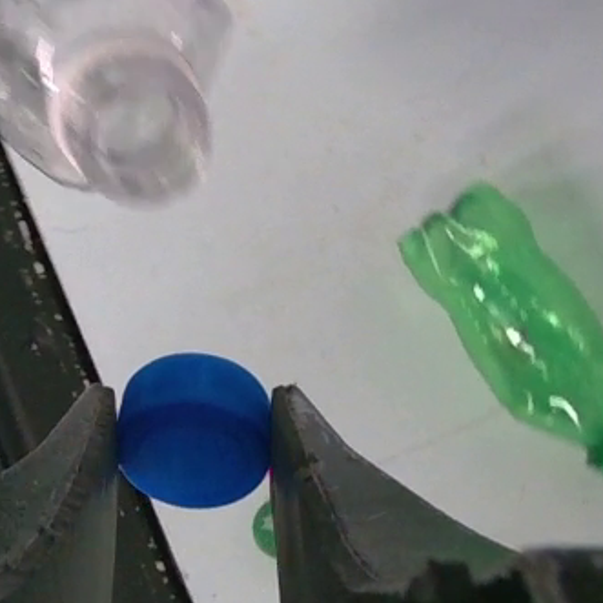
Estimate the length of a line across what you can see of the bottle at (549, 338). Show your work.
True size ≈ 5.6 cm
Edges: (488, 382), (591, 310)
Size in pixels = √((591 − 488)² + (382 − 310)²) = 126 px
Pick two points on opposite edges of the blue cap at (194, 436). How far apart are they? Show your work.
True size ≈ 2.8 cm
Edges: (194, 354), (194, 507)
Size in pixels = 507 − 354 = 153 px
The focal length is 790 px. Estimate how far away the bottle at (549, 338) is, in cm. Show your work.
Depth = focal length × true size ÷ size in pixels = 790 × 5.6 ÷ 126 = 35.1 cm
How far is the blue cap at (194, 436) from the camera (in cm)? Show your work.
Depth = focal length × true size ÷ size in pixels = 790 × 2.8 ÷ 153 = 14.5 cm
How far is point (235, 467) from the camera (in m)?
0.139
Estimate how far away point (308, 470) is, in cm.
9.9
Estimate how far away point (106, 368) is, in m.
0.435
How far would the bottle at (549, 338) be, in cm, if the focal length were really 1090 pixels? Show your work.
Depth = focal length × true size ÷ size in pixels = 1090 × 5.6 ÷ 126 = 48.4 cm
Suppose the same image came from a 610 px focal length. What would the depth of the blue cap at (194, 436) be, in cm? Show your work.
Depth = focal length × true size ÷ size in pixels = 610 × 2.8 ÷ 153 = 11.2 cm
